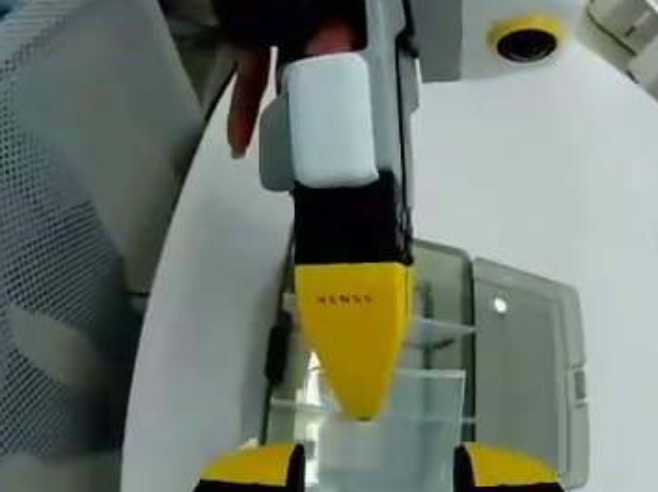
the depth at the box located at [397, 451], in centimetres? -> 22.0 centimetres.
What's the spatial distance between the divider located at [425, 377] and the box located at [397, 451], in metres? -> 0.054 metres.
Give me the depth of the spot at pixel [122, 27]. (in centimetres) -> 19.4 centimetres.
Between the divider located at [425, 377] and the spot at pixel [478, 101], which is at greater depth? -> The spot at pixel [478, 101].
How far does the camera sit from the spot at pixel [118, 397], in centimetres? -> 22.6 centimetres.
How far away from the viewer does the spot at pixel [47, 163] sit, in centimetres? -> 18.5 centimetres.
